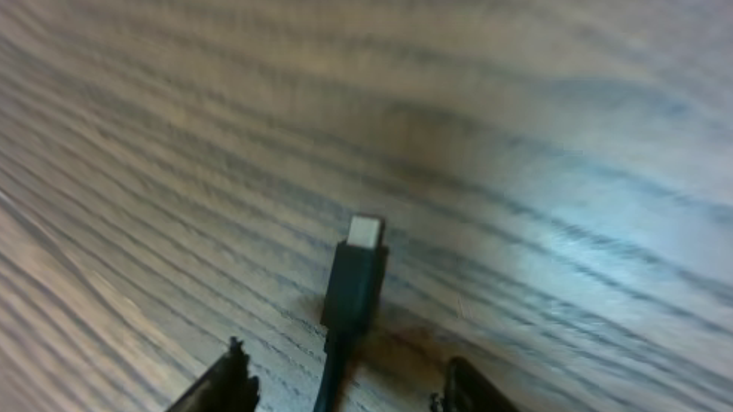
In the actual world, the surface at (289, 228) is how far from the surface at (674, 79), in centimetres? 9.6 centimetres.
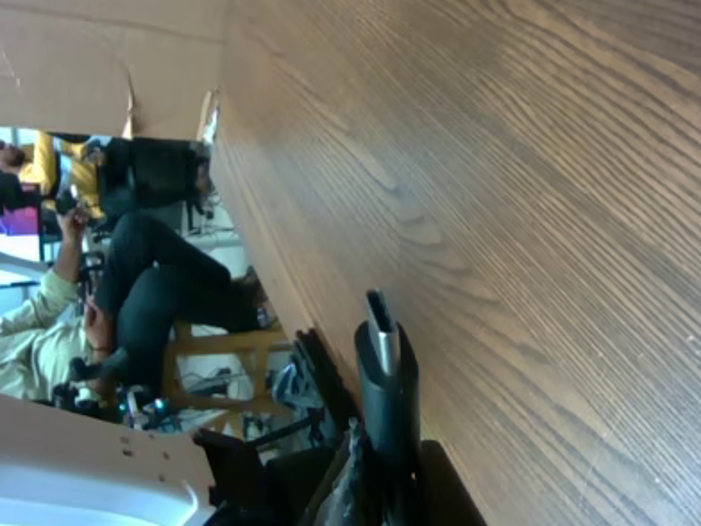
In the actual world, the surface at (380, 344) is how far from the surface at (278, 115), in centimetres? 60.6 centimetres.
